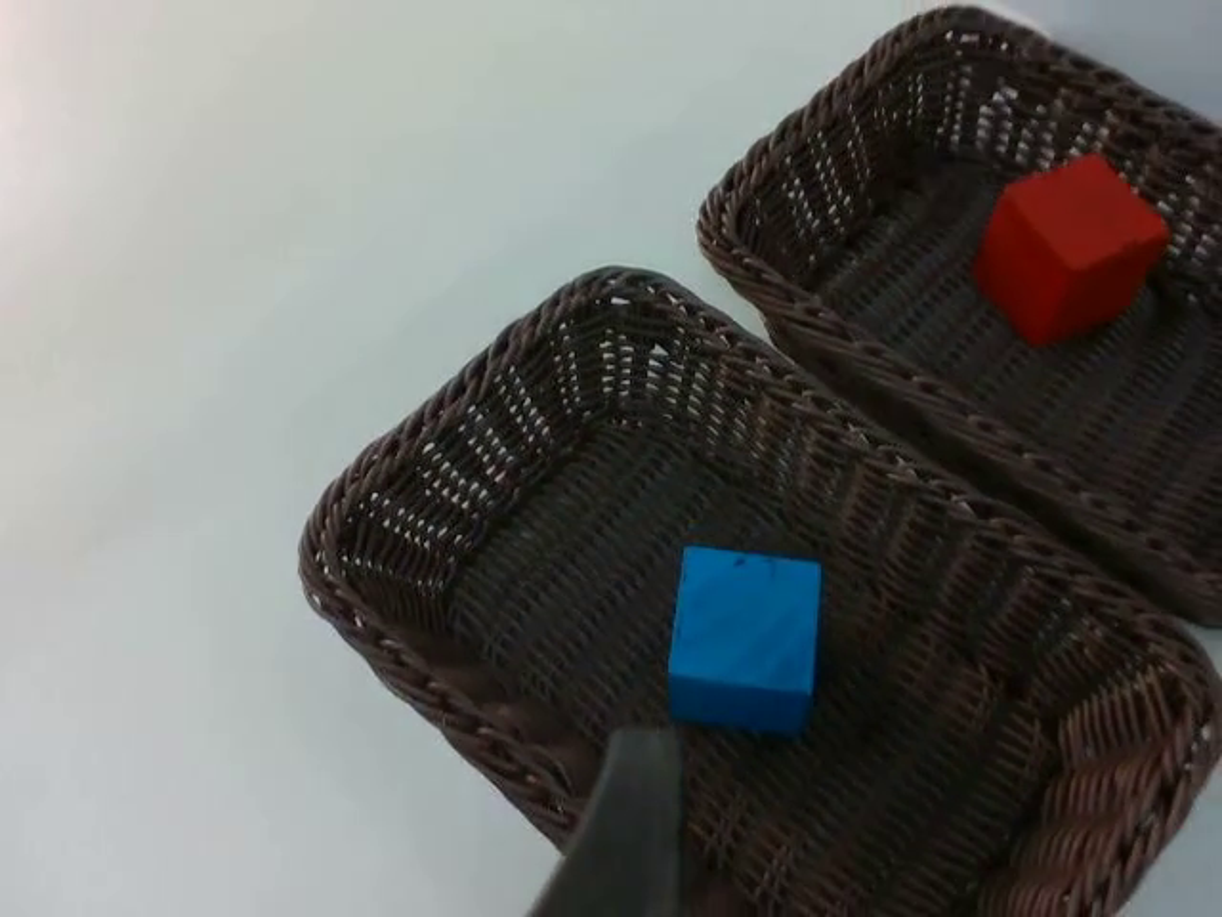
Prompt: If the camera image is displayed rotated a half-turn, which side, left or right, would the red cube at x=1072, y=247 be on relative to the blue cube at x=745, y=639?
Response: left

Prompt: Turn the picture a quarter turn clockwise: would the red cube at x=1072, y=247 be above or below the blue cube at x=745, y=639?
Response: below

